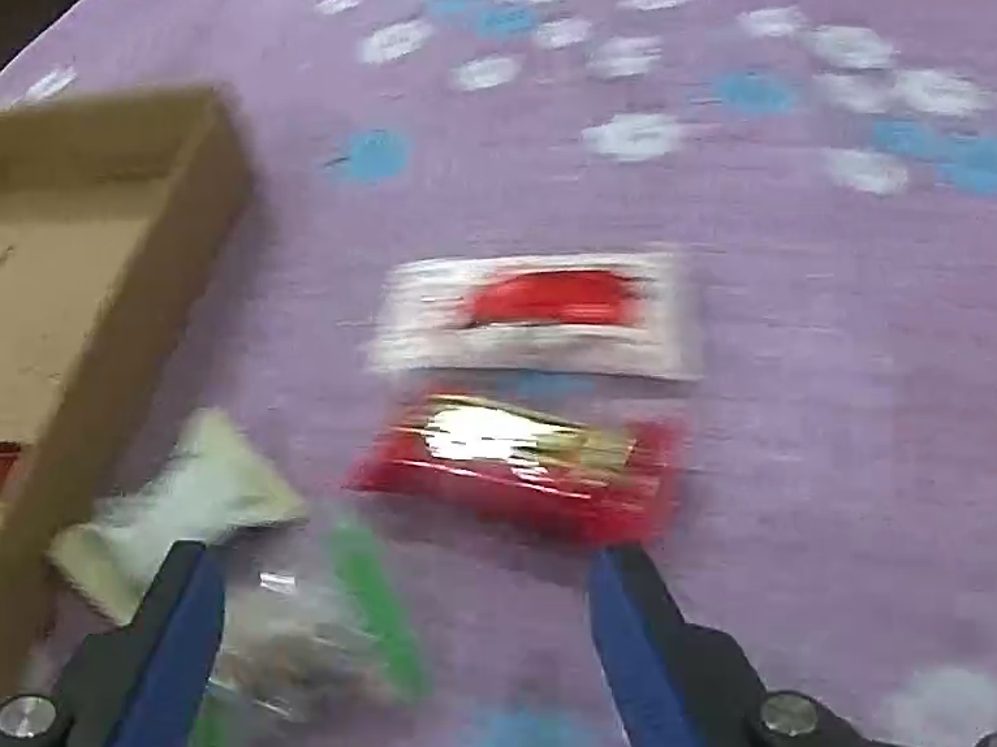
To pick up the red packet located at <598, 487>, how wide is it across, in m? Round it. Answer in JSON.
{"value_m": 0.02}
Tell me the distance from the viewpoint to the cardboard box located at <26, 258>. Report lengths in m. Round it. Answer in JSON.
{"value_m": 0.27}
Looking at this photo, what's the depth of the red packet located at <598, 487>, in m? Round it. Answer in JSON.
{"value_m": 0.15}
